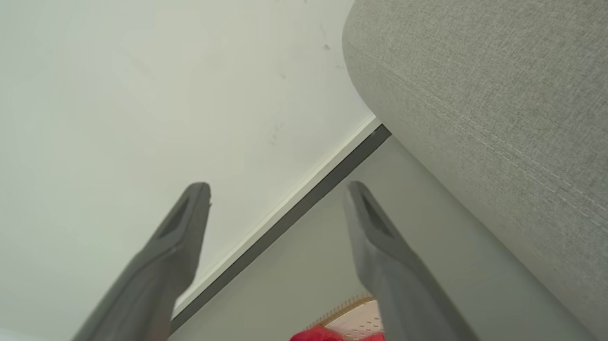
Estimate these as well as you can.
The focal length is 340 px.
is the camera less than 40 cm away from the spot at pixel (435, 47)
Yes
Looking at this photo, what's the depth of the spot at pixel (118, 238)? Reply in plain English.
The depth is 75.3 cm.
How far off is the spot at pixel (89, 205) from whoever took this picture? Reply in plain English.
Estimated at 68.9 cm.
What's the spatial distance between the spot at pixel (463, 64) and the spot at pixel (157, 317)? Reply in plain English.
25.5 cm
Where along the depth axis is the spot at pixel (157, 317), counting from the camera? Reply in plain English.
6.8 cm or so.
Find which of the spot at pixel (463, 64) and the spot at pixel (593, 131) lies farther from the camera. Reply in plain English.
The spot at pixel (463, 64).
